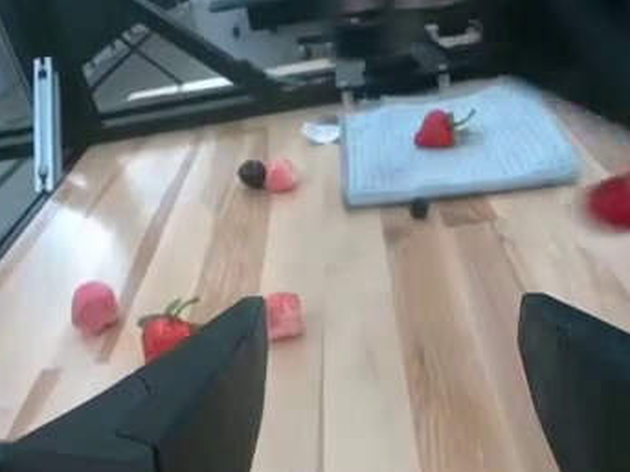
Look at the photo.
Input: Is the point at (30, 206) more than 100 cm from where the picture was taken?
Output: no
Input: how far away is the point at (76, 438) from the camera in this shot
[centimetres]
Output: 6.0 cm
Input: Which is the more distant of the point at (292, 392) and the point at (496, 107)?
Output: the point at (496, 107)
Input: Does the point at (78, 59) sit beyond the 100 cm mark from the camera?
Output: no
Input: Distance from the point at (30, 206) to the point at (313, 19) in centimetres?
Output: 59.2 cm
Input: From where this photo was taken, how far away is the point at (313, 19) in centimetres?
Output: 99.3 cm
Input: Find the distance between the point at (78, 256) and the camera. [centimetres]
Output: 48.7 cm
